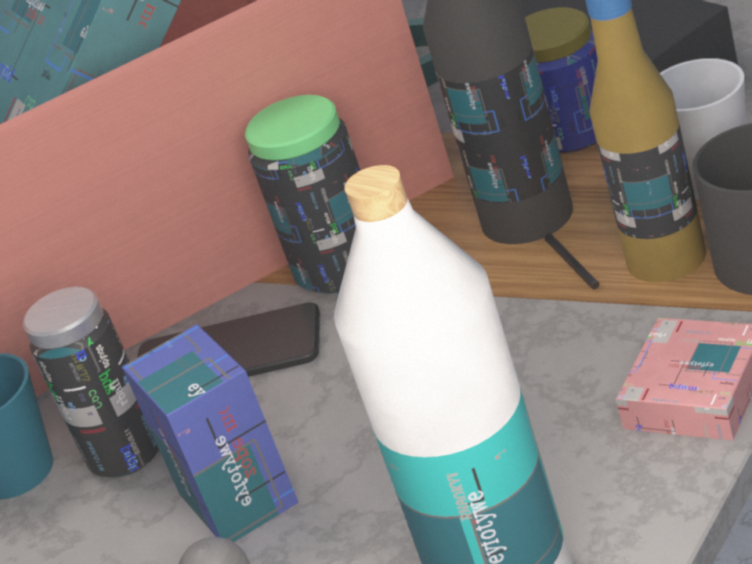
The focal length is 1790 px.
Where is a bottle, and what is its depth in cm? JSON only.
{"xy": [642, 151], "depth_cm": 126.2}
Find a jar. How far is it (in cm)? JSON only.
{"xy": [89, 381], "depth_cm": 126.2}
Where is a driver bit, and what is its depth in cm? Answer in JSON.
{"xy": [572, 262], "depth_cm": 136.7}
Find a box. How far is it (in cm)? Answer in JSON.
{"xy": [689, 380], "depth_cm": 118.6}
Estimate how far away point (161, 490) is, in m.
1.29
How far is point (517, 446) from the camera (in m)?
1.01
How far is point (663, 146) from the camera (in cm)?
126.4
